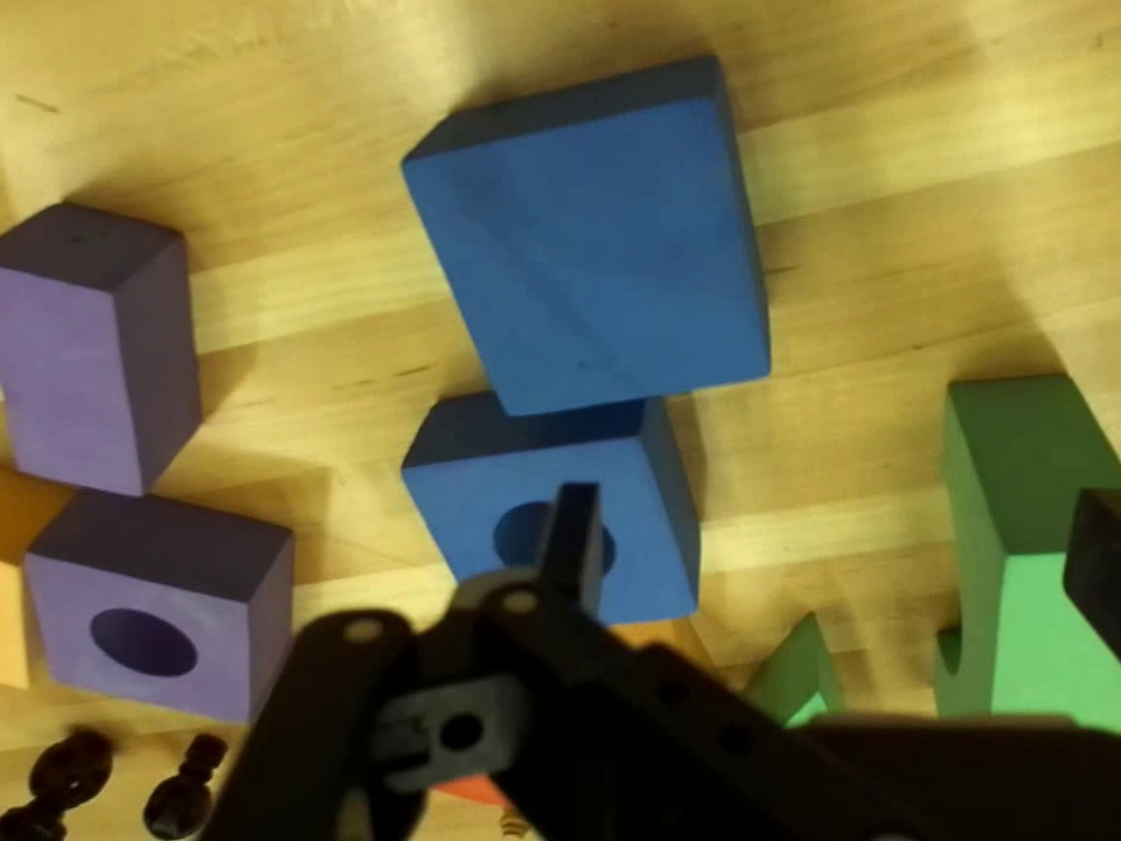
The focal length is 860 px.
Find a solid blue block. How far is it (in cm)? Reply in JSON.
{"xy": [577, 190], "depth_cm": 19.8}
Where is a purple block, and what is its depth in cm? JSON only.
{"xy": [78, 282], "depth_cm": 22.1}
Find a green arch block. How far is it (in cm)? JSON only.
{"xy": [1029, 661], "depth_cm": 21.5}
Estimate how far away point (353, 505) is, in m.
0.310
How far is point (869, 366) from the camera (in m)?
0.261
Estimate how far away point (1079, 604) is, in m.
0.156
